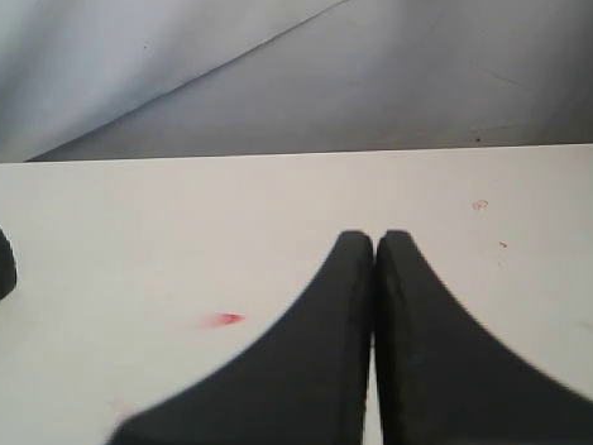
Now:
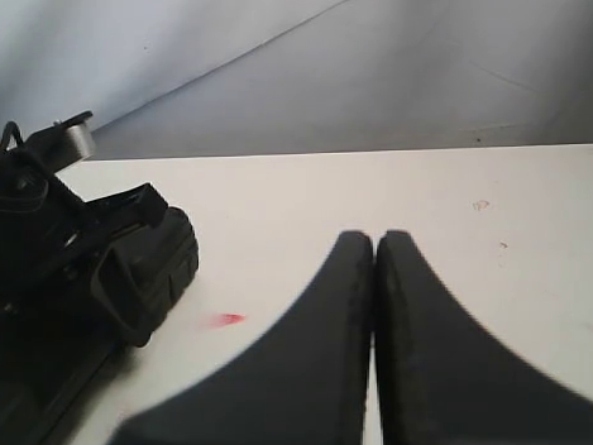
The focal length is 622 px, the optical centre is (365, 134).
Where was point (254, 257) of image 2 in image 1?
[253, 257]
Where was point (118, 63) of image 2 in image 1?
[117, 63]
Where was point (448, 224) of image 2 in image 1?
[447, 224]
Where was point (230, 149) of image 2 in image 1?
[230, 149]
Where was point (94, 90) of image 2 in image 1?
[94, 90]
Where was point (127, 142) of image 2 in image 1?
[126, 141]
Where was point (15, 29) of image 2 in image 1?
[15, 29]
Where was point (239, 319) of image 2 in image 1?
[238, 319]
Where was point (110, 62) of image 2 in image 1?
[110, 62]
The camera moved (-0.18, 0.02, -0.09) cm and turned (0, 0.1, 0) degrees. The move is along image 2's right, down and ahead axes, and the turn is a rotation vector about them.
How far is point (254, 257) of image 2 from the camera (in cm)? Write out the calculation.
In image 1: (253, 257)
Lens distortion: small
With the camera's turn undone = (253, 257) rotated by (0, -0.1, 0) degrees = (252, 257)
Parallax in x = 252 - 254 = -2 px, too small to triangulate
Estimated depth ≈ 52.9 cm
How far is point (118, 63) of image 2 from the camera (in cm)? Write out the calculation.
In image 1: (117, 63)
Lens distortion: small
With the camera's turn undone = (117, 63) rotated by (0, -0.1, 0) degrees = (116, 63)
Parallax in x = 116 - 118 = -2 px, too small to triangulate
Estimated depth ≈ 94.8 cm
